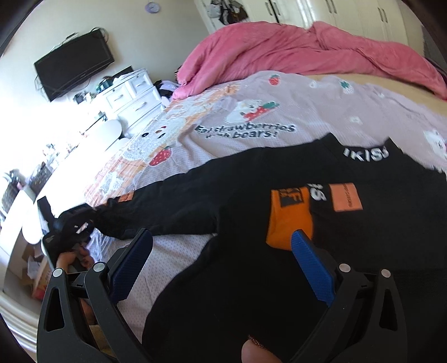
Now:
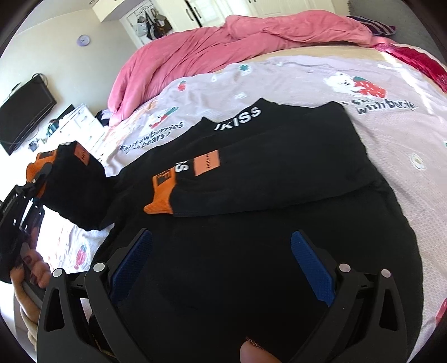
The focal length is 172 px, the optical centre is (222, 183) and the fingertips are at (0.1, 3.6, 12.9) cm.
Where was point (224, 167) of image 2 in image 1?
[366, 212]
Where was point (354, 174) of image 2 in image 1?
out of view
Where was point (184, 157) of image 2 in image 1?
[313, 178]
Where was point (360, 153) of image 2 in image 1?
out of view
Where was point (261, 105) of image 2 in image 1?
[389, 147]
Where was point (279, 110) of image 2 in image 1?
[403, 159]
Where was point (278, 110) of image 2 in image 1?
[402, 159]
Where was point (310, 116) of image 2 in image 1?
[432, 181]
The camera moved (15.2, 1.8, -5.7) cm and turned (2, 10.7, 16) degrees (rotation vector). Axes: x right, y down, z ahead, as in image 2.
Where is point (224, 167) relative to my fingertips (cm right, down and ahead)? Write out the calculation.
Same point in image 1: (366, 212)
Lens distortion: too large to triangulate
Estimated depth ≈ 24.3 cm
Right of the camera = (x - centre x) · depth / focal length = (224 - 222) · 24.3 / 172 = 0.3 cm
Down from the camera = (y - centre y) · depth / focal length = (167 - 183) · 24.3 / 172 = -2.3 cm
From the fingertips = (right, down, depth) - fingertips = (0.3, -2.3, 24.3) - (0.1, 3.6, 12.9) = (0.2, -5.9, 11.4) cm
Between the fingers? no
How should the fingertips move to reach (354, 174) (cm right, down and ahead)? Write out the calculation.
Same point in image 1: out of view, so can't triangulate
Estimated depth ≈ 14.7 cm
Right of the camera ≈ 14.5 cm
Down from the camera ≈ -1.1 cm
From the fingertips = (right, down, depth) - fingertips = (14.5, -1.1, 14.7) - (0.1, 3.6, 12.9) = (14.4, -4.7, 1.8) cm
Between the fingers? no
